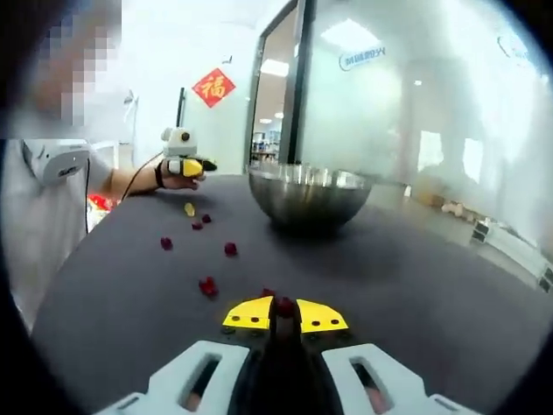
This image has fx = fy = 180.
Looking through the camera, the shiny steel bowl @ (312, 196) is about 8.1 inches away.
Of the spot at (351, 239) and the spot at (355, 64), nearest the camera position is the spot at (351, 239).
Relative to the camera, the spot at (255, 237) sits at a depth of 10.1 inches.
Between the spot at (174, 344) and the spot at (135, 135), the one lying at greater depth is the spot at (135, 135).
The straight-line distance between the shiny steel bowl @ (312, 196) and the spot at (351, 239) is 4.8 inches.
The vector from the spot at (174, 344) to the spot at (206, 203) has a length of 12.7 inches.
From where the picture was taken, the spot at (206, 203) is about 15.0 inches away.
